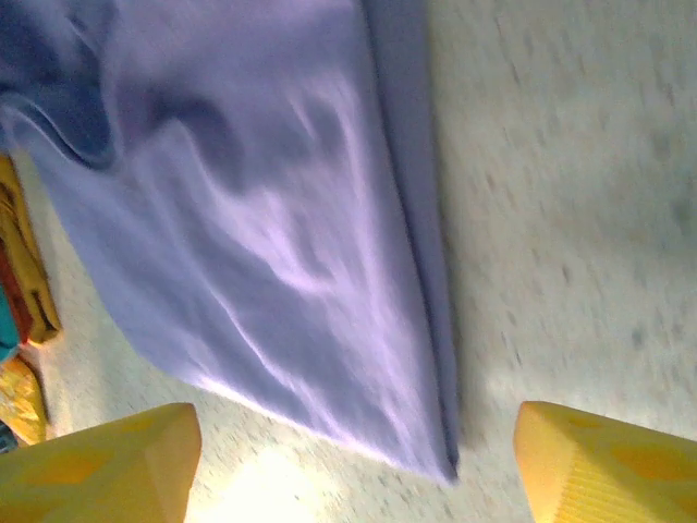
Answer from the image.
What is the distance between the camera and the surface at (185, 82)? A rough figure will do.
0.18 m.
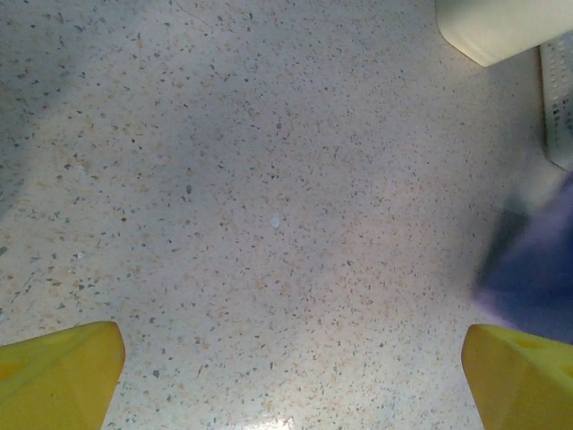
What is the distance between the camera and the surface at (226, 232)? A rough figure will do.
0.22 m.
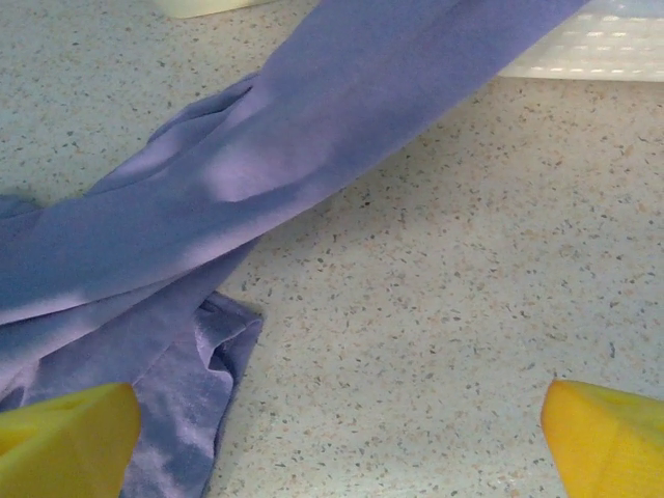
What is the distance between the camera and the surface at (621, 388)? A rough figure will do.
0.21 m.
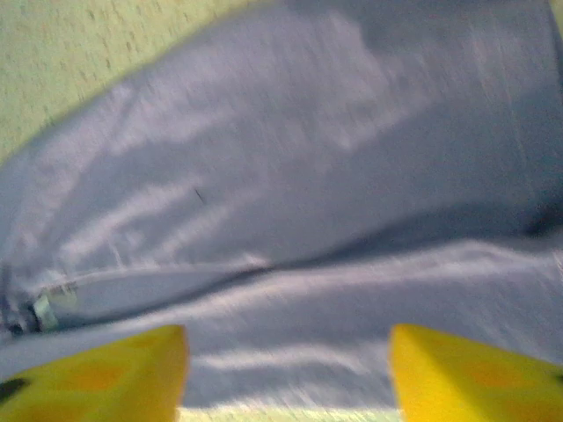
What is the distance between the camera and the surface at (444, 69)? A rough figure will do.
0.14 m.
